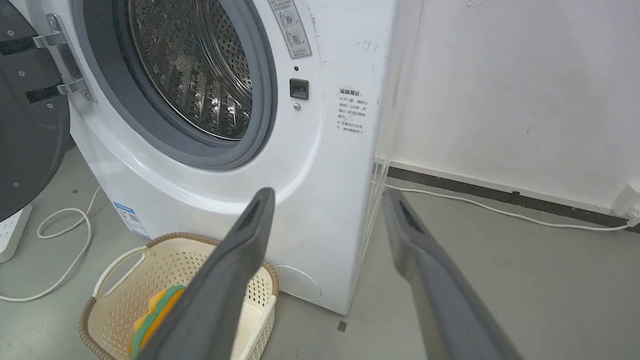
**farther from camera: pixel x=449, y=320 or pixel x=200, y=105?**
pixel x=200, y=105

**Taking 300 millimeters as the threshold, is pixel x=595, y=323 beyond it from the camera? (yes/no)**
yes

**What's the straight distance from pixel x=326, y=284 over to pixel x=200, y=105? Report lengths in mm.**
430

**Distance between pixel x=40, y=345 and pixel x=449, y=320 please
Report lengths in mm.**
827

